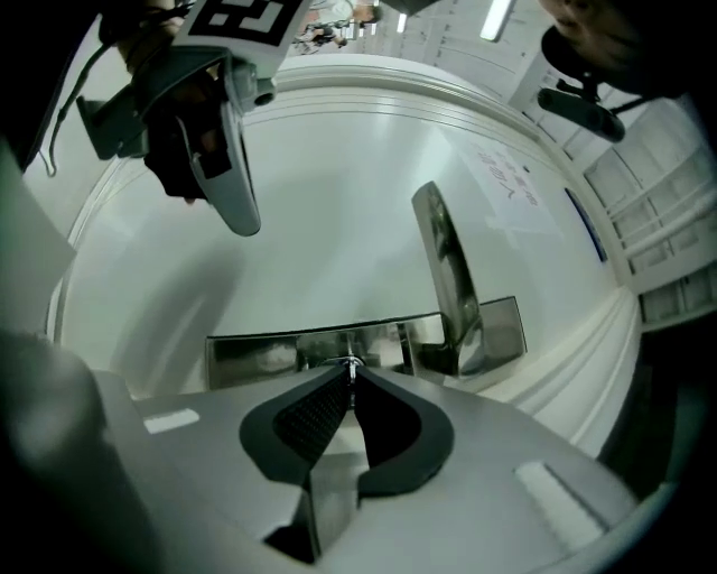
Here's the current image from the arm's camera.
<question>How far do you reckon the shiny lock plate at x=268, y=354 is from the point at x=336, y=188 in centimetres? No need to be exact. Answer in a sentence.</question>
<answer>It's about 20 cm.</answer>
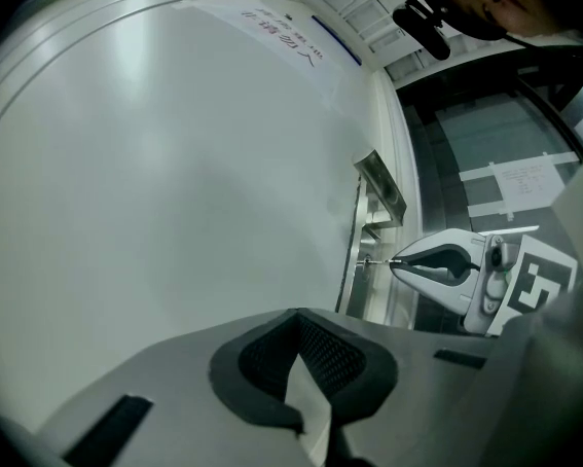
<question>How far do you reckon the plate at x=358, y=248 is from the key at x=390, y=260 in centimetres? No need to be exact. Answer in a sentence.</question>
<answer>It's about 4 cm.</answer>
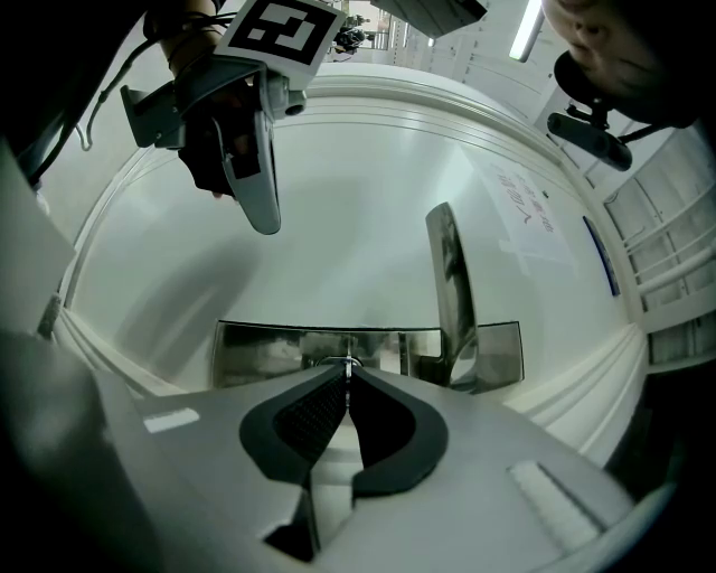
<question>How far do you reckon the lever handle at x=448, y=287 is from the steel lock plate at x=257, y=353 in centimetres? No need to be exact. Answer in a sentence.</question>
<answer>It's about 16 cm.</answer>
